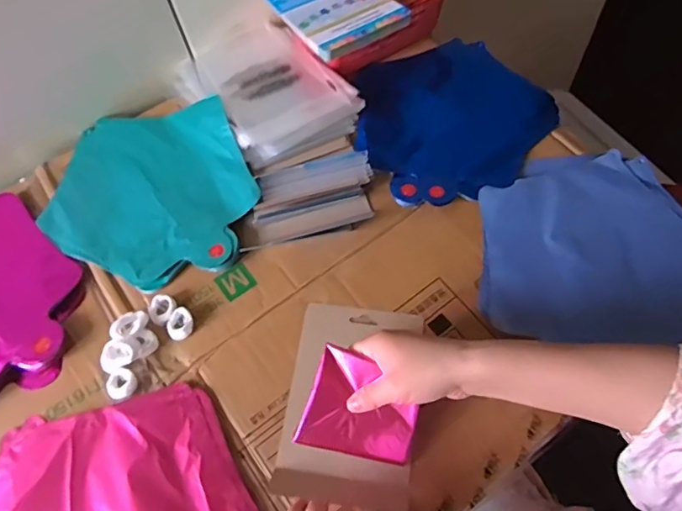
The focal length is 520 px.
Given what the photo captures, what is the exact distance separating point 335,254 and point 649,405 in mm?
308

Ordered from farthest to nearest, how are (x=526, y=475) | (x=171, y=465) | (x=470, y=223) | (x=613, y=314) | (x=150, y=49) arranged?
(x=150, y=49), (x=526, y=475), (x=470, y=223), (x=613, y=314), (x=171, y=465)

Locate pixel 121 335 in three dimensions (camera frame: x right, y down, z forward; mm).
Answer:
(-206, 76, 505)

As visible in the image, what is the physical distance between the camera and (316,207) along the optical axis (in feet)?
1.86

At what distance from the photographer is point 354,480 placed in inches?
17.56

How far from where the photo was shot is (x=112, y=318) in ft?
1.76

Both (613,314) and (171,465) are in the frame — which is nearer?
(171,465)

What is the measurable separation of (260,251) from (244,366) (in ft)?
0.40

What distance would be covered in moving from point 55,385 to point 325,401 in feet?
0.87

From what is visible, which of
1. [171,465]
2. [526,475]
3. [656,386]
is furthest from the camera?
[526,475]

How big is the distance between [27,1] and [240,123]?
273 millimetres

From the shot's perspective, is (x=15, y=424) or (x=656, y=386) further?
(x=15, y=424)

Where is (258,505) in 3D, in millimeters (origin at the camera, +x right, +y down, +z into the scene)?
(-68, 208, 440)

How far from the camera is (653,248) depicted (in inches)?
21.16

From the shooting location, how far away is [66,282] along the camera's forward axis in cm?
55.5

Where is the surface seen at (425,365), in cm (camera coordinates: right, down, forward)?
(6.4, 8.4, 39.7)

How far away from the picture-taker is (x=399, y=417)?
43.5 centimetres

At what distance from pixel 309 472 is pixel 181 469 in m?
0.11

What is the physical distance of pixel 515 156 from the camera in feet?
1.93

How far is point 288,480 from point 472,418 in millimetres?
172

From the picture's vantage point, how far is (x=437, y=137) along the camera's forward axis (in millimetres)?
618

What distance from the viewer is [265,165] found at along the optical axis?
1.963 ft

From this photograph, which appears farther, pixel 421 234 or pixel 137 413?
pixel 421 234
